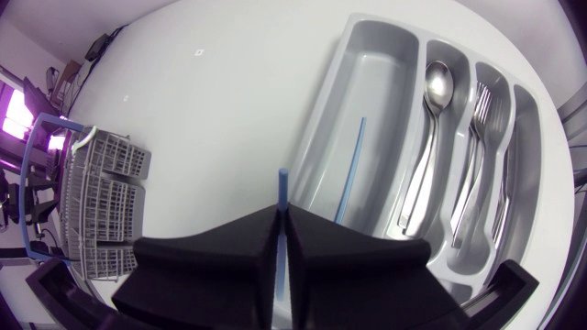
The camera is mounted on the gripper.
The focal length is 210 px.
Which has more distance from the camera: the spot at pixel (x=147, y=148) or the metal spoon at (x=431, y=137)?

the spot at pixel (x=147, y=148)

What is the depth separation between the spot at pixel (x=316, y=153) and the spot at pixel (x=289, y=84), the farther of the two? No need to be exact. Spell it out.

six centimetres

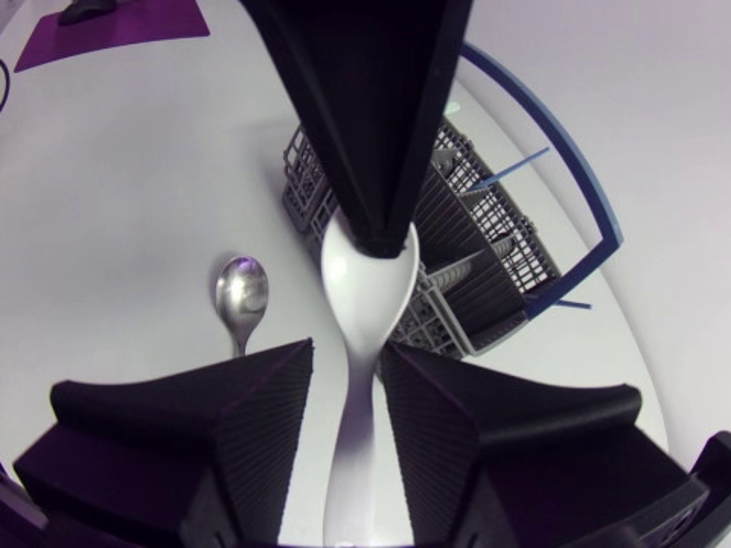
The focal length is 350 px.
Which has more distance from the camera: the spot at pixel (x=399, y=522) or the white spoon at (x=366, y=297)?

the spot at pixel (x=399, y=522)

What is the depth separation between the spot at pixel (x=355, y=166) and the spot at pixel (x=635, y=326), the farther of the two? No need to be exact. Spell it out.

forty-five centimetres

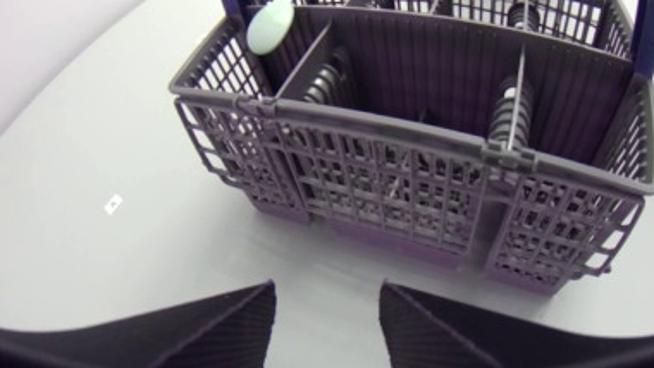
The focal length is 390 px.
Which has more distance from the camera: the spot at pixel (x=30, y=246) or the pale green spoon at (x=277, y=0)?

the spot at pixel (x=30, y=246)

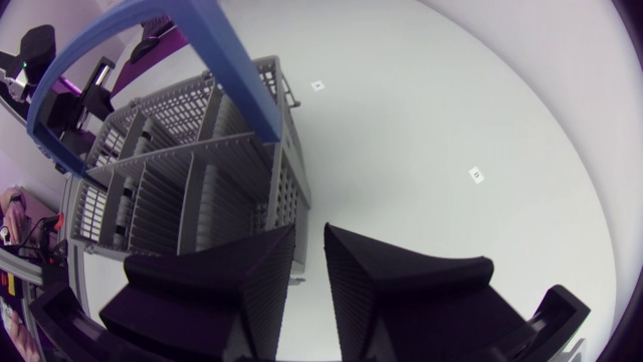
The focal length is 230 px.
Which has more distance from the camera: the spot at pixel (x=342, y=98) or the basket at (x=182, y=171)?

the spot at pixel (x=342, y=98)

